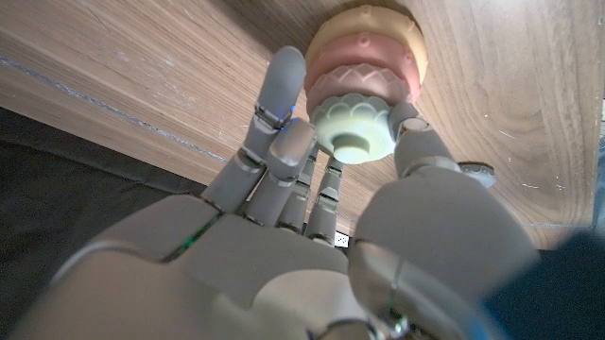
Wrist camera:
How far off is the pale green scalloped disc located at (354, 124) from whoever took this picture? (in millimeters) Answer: That's 121 mm.
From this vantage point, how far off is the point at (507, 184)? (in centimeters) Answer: It's 29.2 cm away.
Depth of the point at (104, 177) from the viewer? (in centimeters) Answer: Approximately 49.9 cm.
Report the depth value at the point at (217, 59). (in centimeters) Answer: It's roughly 19.9 cm from the lens.
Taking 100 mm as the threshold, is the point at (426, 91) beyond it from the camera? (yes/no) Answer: yes
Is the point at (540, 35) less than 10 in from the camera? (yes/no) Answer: yes
